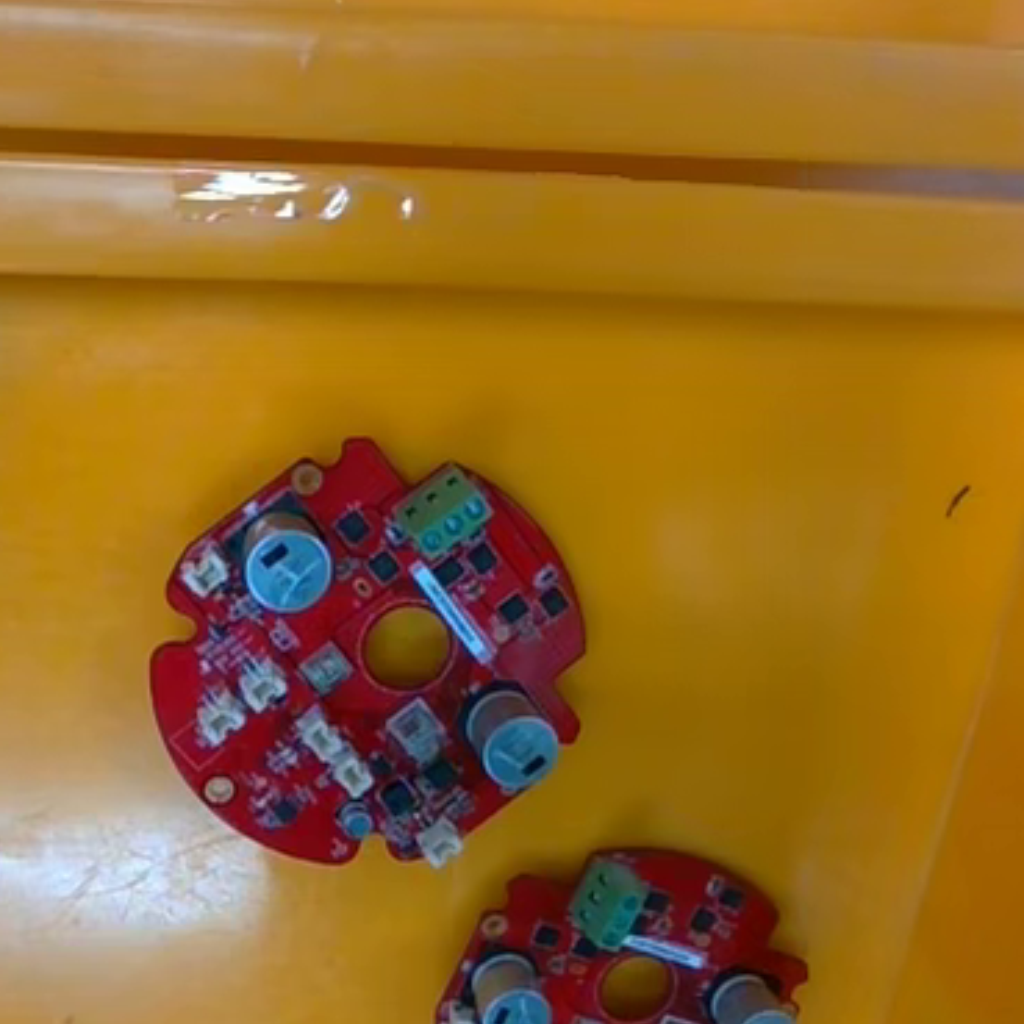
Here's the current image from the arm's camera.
What distance is the yellow bin at (x=26, y=242) from the camera at (centimeters)? A rough figure will do. Leave out the unit.
=> 14
For a two-finger grasp, how wide is the circuit board at (x=276, y=706) (centimeters)? A rough figure will do. Leave out the unit.
=> 9
Let me know the depth of the circuit board at (x=276, y=706). [centimeters] A rough figure will do. Leave out the unit.
=> 23
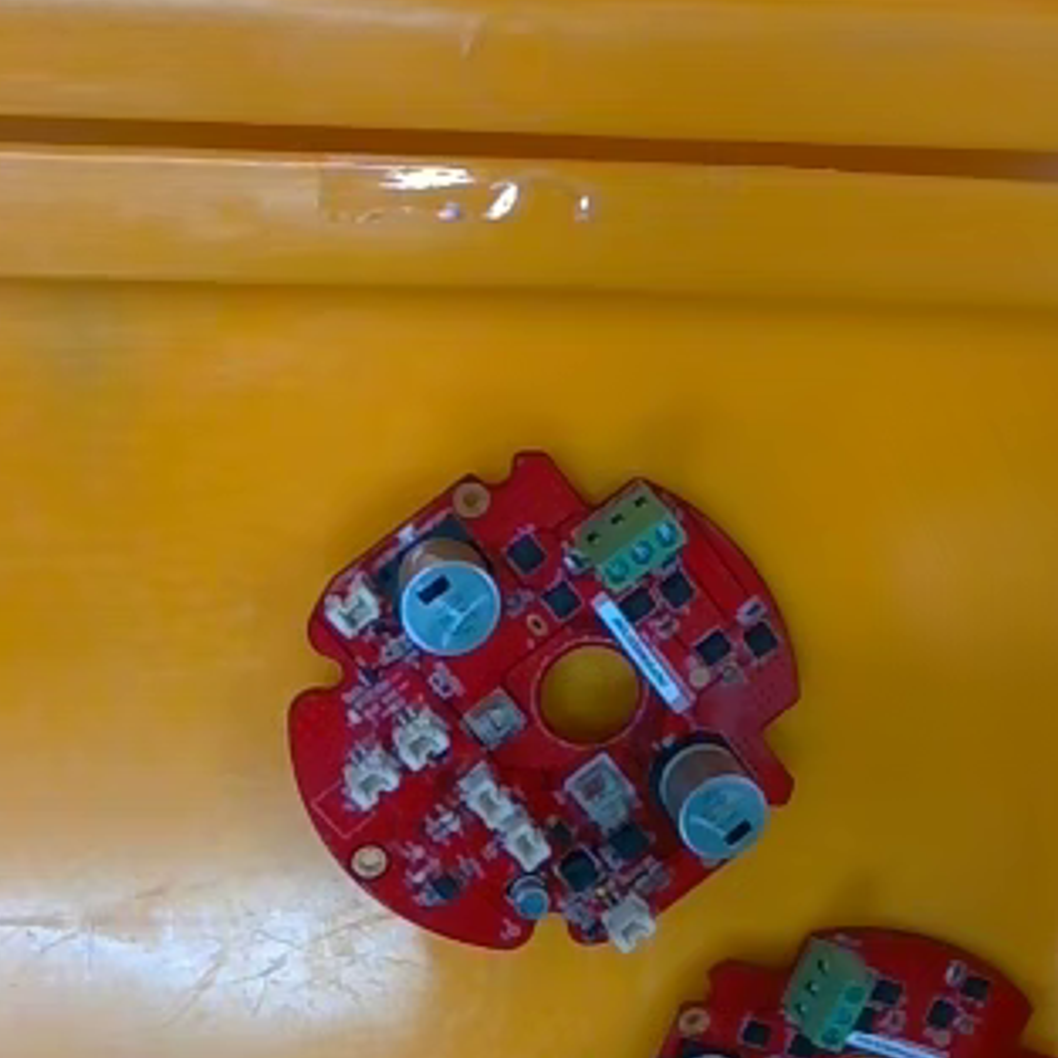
What distance is the circuit board at (x=441, y=765) from the camera at (centimeters)? A rough figure will do. Leave out the unit.
=> 24
